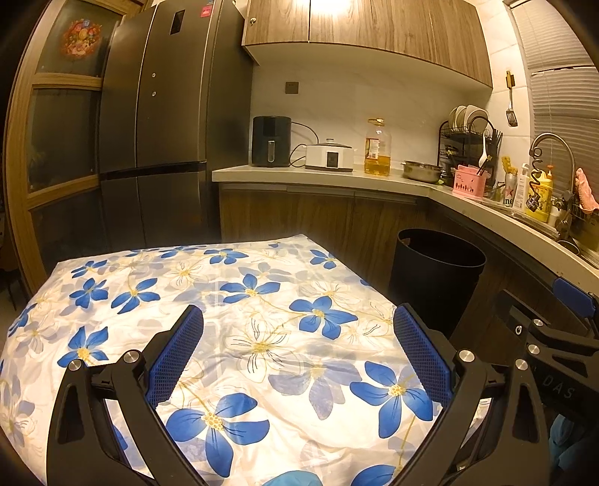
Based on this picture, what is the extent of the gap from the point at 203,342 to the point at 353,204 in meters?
0.868

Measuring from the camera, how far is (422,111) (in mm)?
1245

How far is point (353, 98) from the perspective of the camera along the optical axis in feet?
4.190

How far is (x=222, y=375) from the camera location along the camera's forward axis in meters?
0.224

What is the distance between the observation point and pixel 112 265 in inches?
16.07

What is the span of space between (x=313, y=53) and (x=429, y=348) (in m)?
1.508

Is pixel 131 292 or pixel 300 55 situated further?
pixel 300 55

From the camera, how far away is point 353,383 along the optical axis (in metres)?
0.231

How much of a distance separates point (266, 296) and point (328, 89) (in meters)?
1.452

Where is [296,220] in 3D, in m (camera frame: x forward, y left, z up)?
(1.038, 0.006, 0.111)

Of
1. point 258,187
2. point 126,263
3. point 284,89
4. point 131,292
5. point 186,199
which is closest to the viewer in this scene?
point 131,292

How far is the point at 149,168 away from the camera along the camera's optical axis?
2.810 feet

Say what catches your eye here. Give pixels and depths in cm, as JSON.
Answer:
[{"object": "tall dark fridge", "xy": [157, 123], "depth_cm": 77.6}, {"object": "blue-flowered cloth", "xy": [195, 299], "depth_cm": 34.4}]

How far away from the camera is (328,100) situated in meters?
1.296

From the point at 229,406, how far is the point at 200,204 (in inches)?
34.11

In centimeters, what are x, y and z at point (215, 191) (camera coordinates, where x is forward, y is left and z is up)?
(102.9, 38.9, 25.4)

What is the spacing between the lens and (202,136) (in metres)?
0.830

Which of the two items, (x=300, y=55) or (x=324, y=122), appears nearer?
(x=300, y=55)
